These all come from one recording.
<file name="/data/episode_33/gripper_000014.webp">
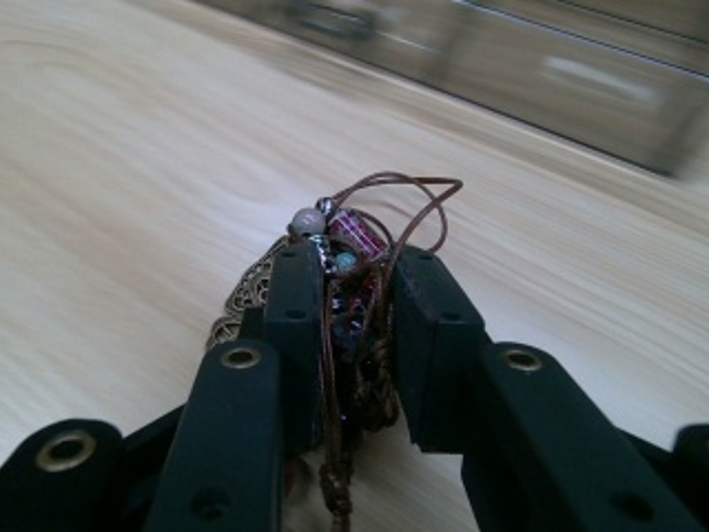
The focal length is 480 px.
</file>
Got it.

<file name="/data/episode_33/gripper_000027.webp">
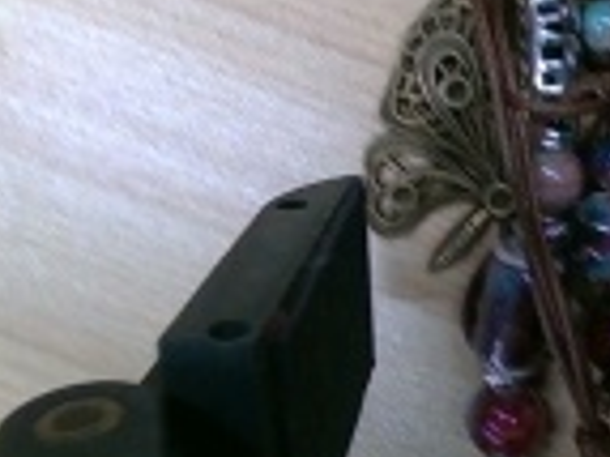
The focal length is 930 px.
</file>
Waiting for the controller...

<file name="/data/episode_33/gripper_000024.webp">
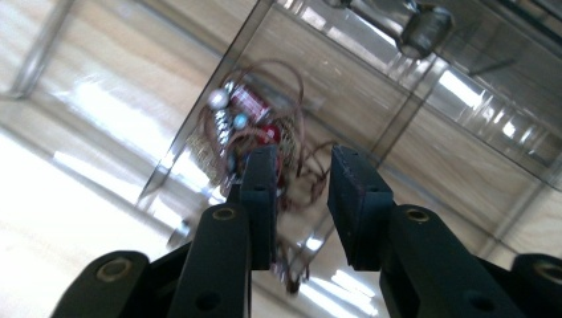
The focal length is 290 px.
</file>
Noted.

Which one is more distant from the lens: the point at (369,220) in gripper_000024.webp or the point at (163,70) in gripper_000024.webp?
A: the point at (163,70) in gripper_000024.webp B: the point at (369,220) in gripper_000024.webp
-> A: the point at (163,70) in gripper_000024.webp
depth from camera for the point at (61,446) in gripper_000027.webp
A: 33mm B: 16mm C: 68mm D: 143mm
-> C: 68mm
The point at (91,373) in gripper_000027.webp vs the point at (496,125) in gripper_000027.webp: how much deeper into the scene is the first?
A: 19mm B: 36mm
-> B: 36mm
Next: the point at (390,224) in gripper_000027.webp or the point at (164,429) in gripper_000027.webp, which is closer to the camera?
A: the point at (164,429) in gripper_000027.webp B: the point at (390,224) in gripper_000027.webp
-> A: the point at (164,429) in gripper_000027.webp
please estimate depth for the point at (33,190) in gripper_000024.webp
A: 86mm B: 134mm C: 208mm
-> B: 134mm
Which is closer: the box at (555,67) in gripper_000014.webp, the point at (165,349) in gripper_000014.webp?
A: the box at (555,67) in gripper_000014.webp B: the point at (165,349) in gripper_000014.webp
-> B: the point at (165,349) in gripper_000014.webp
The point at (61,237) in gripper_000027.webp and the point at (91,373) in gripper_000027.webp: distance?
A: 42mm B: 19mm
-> B: 19mm
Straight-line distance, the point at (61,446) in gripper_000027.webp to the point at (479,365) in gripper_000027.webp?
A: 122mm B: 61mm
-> B: 61mm
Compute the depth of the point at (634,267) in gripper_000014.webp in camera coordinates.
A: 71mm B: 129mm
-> B: 129mm
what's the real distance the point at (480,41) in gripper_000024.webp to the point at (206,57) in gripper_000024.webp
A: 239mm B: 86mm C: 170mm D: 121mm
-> D: 121mm
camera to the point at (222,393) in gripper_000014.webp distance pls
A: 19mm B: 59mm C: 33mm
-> B: 59mm
